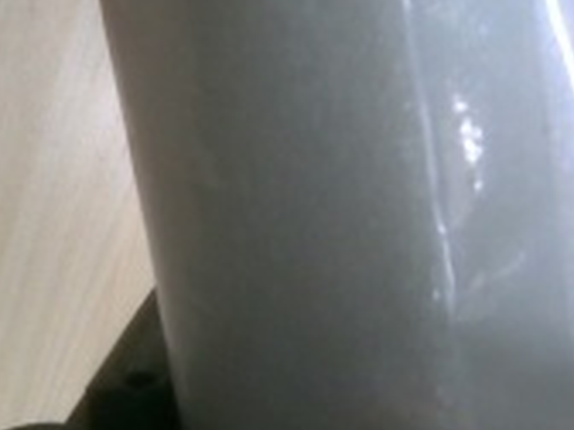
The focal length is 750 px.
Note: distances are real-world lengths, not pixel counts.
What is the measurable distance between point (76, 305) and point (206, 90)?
9.90 inches

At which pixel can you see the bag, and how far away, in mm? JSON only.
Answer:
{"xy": [387, 199], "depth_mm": 64}

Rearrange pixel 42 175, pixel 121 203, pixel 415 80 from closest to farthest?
1. pixel 415 80
2. pixel 42 175
3. pixel 121 203

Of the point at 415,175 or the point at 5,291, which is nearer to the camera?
the point at 415,175

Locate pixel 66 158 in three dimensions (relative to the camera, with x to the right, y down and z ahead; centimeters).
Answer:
(-7.7, -1.9, 26.8)

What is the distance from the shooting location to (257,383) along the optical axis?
0.226 ft

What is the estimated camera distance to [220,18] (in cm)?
6.4

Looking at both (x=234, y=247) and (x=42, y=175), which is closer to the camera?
(x=234, y=247)

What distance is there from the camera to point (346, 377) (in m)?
0.067

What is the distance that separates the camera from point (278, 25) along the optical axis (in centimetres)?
6.3

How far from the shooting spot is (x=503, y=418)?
0.219 feet

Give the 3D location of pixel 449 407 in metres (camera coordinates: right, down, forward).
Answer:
(0.015, 0.018, 0.066)

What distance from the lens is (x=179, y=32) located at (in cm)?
6.6

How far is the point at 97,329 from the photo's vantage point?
1.047ft

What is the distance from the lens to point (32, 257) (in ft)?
0.884

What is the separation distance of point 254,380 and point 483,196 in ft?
0.089
